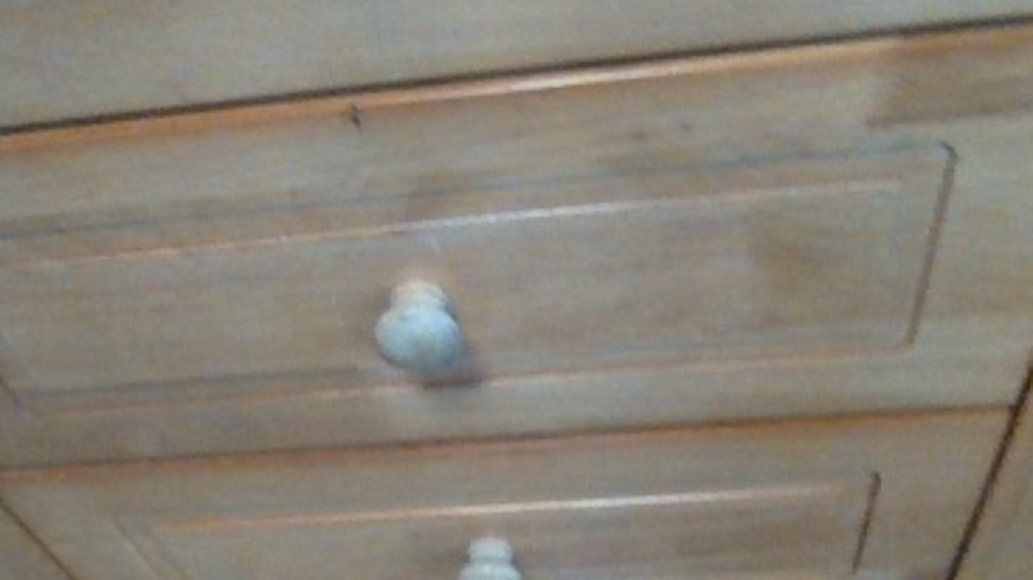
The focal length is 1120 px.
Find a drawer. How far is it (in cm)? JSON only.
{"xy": [792, 516], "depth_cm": 41.7}
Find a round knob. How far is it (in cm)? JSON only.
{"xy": [415, 333], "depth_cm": 31.1}
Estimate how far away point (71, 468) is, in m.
0.409
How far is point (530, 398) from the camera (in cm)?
36.1
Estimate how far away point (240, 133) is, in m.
0.277
